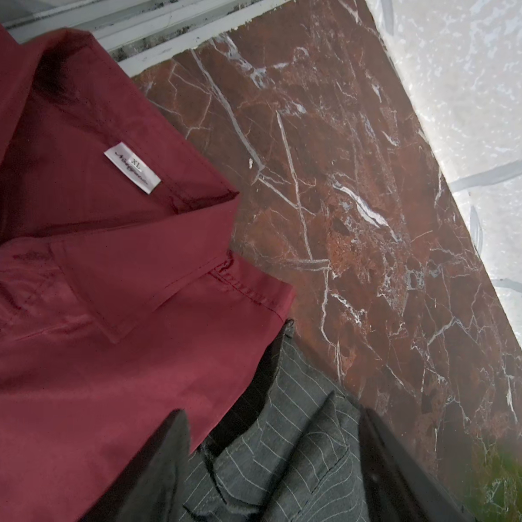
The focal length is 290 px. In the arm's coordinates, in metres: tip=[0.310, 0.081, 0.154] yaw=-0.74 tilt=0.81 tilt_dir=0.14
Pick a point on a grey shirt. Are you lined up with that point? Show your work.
Grey shirt: pixel (292, 397)
Where the gripper would land, going straight down: (177, 369)
Offset right in the image ≈ 0.089 m
Offset up in the image ≈ -0.031 m
Image right, in the arm's axes = (cos(yaw), sin(yaw)) = (cos(-0.74), sin(-0.74)) = (0.738, -0.674)
Image up, in the arm's axes = (-sin(yaw), cos(yaw)) = (0.674, 0.738)
Move = offset right * image right + offset up * image up = 0.089 * (0.738, -0.674) + (-0.031) * (0.674, 0.738) = (0.045, -0.083) m
Goal = tip + move = (0.310, 0.081) + (0.045, -0.083) = (0.355, -0.002) m
Distance to move = sqrt(0.045^2 + (-0.083)^2) = 0.094 m
Lined up (within 0.02 m)? 0.094 >= 0.02, so no
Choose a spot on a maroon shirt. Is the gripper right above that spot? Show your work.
Maroon shirt: pixel (39, 316)
Where the gripper would land, going straight down: (177, 369)
Offset right in the image ≈ -0.069 m
Offset up in the image ≈ 0.031 m
Image right, in the arm's axes = (cos(yaw), sin(yaw)) = (cos(-0.74), sin(-0.74)) = (0.738, -0.674)
Image up, in the arm's axes = (-sin(yaw), cos(yaw)) = (0.674, 0.738)
Move = offset right * image right + offset up * image up = -0.069 * (0.738, -0.674) + 0.031 * (0.674, 0.738) = (-0.030, 0.069) m
Goal = tip + move = (0.310, 0.081) + (-0.030, 0.069) = (0.280, 0.150) m
Distance to move = sqrt((-0.030)^2 + 0.069^2) = 0.075 m
Lined up (within 0.02 m)? 0.075 >= 0.02, so no
